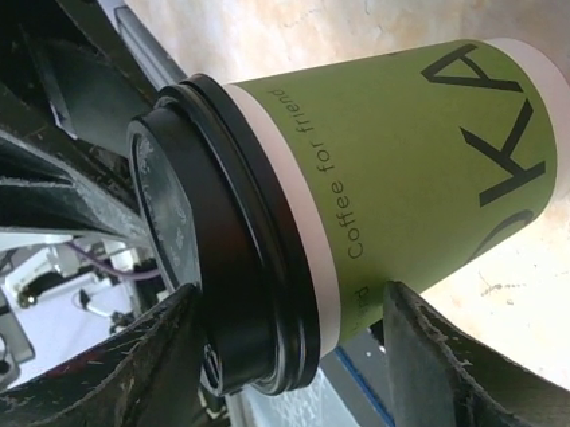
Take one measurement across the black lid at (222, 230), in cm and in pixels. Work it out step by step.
Real size ≈ 7.8 cm
Edge pixels: (169, 88), (282, 389)
Apparent size = √((282 − 169)² + (389 − 88)²) = 322 px
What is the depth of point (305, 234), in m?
0.129
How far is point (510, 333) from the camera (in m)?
0.247
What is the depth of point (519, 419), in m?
0.067
